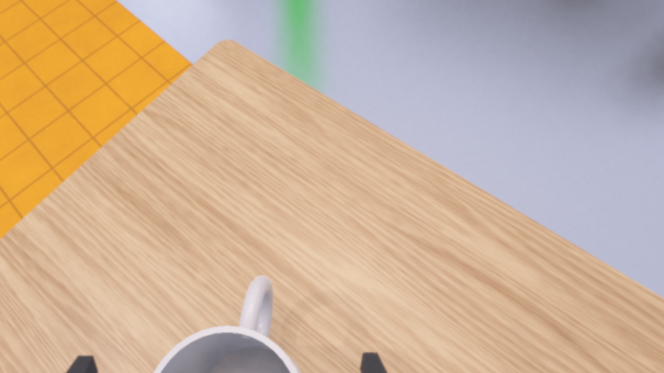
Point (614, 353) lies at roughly 0.272 metres from the camera.
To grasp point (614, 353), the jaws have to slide right.
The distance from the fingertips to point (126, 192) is 0.284 metres.
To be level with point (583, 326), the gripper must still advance 0.126 metres.
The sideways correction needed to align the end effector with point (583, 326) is 0.231 metres to the right.
